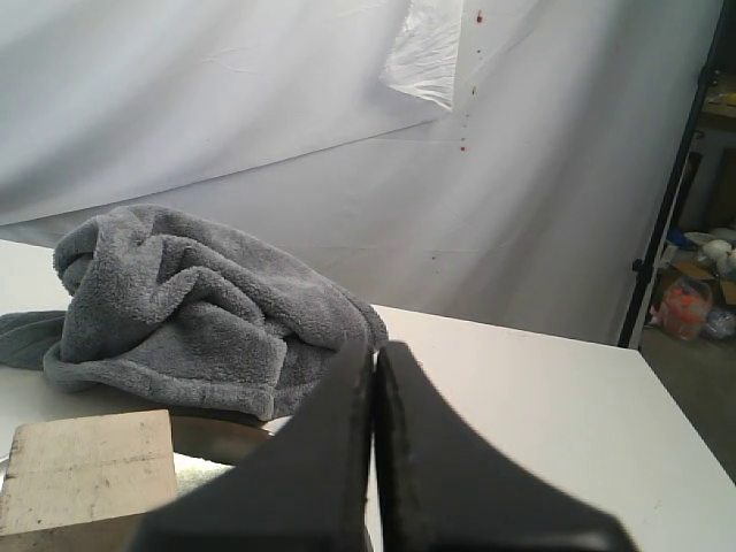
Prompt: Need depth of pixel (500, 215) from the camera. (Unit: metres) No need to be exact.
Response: 1.2 m.

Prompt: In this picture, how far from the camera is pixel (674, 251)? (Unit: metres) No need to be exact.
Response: 3.0 m.

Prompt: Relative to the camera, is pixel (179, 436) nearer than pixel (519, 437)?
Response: Yes.

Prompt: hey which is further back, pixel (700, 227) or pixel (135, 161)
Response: Pixel (700, 227).

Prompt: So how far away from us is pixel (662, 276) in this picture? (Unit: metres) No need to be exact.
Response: 2.8 m.

